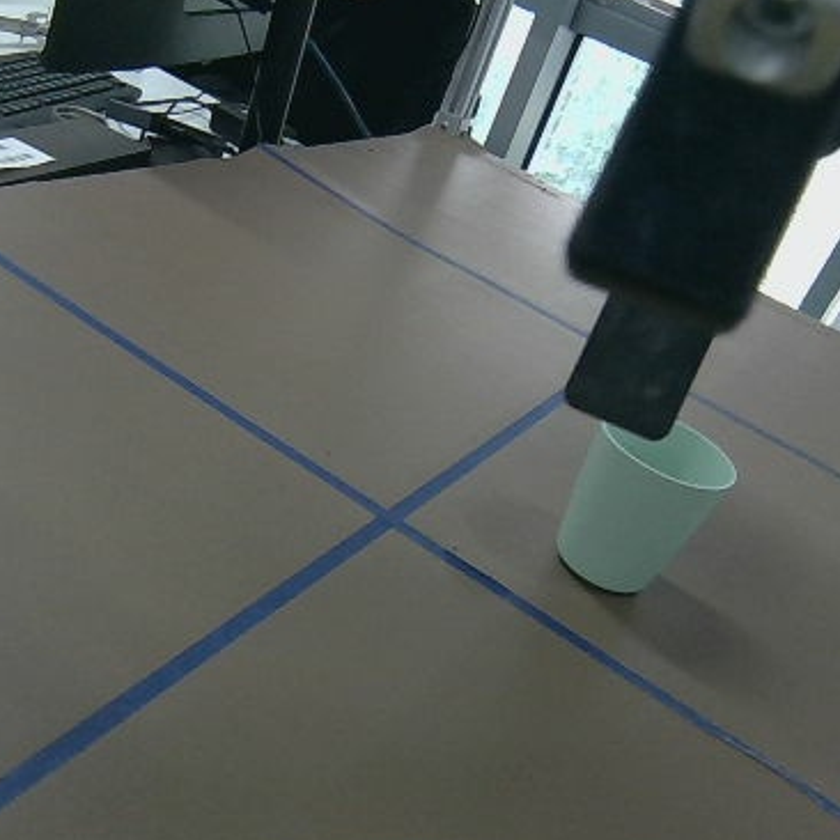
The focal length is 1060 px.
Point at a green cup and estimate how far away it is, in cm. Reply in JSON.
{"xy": [643, 492], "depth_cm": 54.9}
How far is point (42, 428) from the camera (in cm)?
55.4
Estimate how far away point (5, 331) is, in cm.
61.9
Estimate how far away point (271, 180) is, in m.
0.969
